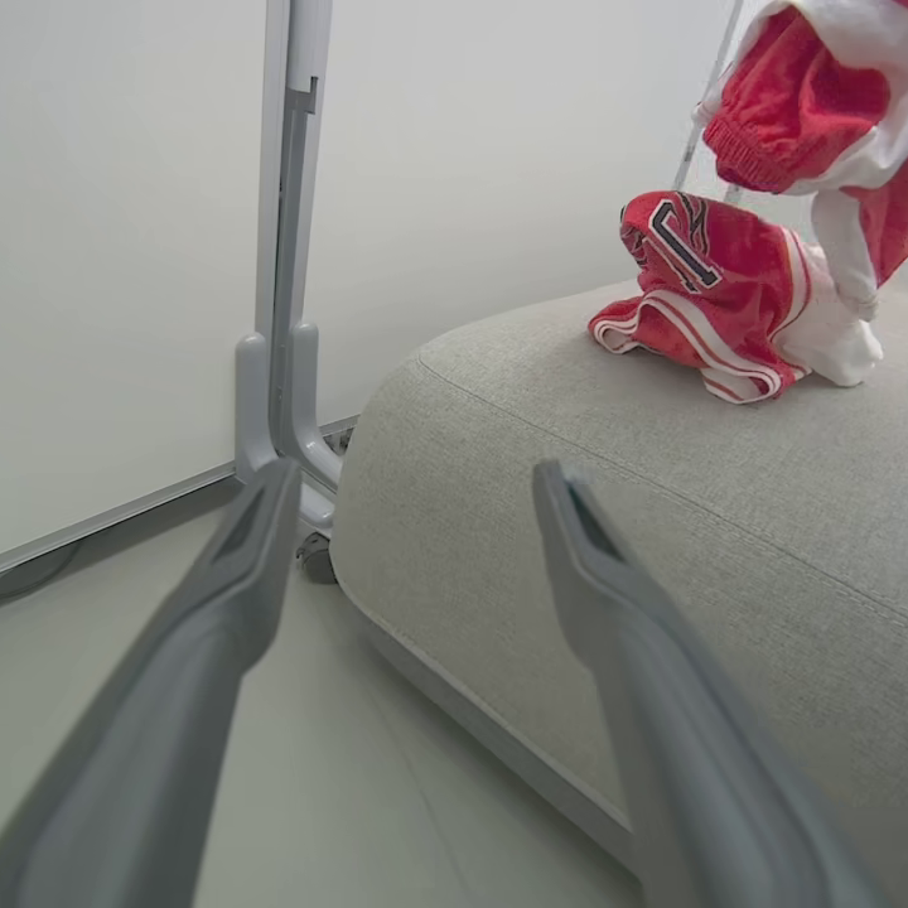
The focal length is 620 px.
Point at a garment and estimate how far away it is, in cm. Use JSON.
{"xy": [740, 310], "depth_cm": 38.1}
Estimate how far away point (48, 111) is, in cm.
44.2
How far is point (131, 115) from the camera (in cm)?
49.0
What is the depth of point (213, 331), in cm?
64.3
